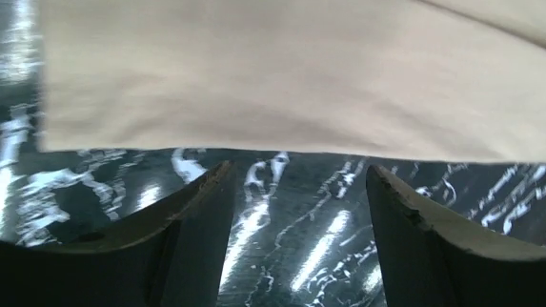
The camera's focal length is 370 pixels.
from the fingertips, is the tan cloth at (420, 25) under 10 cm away nope
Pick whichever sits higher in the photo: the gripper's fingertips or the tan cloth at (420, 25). the tan cloth at (420, 25)
